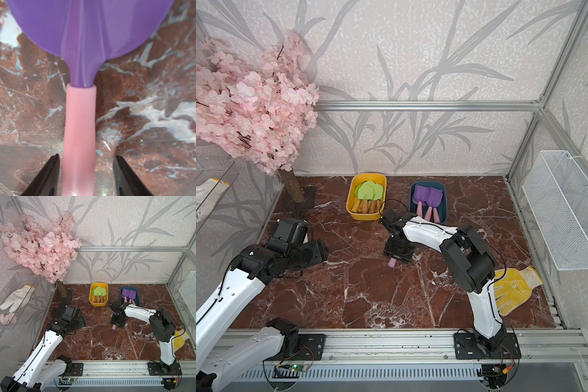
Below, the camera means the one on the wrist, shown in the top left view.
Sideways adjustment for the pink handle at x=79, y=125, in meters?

0.004 meters left

